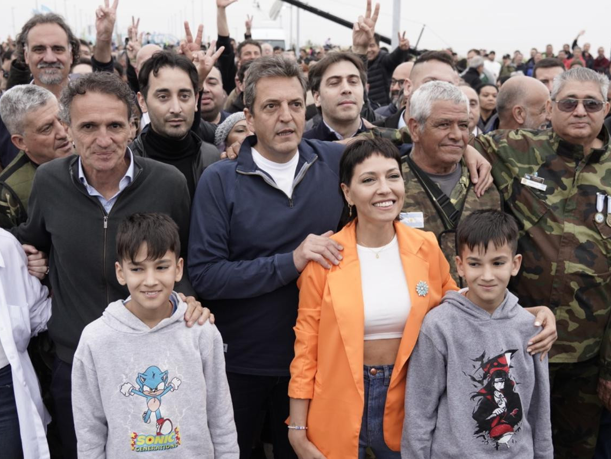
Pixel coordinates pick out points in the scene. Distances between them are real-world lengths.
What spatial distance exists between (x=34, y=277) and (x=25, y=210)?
14.8 inches

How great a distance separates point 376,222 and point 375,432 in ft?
3.05

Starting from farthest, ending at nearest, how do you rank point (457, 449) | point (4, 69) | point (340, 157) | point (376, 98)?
1. point (4, 69)
2. point (376, 98)
3. point (340, 157)
4. point (457, 449)

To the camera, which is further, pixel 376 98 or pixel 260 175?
pixel 376 98

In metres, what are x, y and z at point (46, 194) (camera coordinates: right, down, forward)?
(-1.20, -0.16, 2.66)

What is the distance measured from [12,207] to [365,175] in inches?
71.5

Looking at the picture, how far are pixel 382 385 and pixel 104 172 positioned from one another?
5.16 ft

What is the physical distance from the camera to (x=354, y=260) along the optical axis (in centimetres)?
250

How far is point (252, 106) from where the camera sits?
2780mm

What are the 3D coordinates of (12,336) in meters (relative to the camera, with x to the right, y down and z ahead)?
(-1.33, 0.49, 2.62)

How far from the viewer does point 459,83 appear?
572 cm

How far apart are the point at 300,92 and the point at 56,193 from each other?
4.06 ft

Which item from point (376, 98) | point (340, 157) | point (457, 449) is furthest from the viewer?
point (376, 98)

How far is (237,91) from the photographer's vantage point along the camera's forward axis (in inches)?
230

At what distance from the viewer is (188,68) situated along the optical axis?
3.61 metres

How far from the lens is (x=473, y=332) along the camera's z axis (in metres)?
2.40

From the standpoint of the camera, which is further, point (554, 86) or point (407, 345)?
point (554, 86)

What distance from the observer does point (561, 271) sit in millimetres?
3053

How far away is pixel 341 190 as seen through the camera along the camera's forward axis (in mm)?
2711

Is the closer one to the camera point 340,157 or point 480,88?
point 340,157

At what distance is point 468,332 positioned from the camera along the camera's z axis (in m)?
2.40

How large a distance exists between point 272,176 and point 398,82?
5.40 meters

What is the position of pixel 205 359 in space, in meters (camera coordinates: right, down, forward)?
(-0.42, 0.54, 2.39)
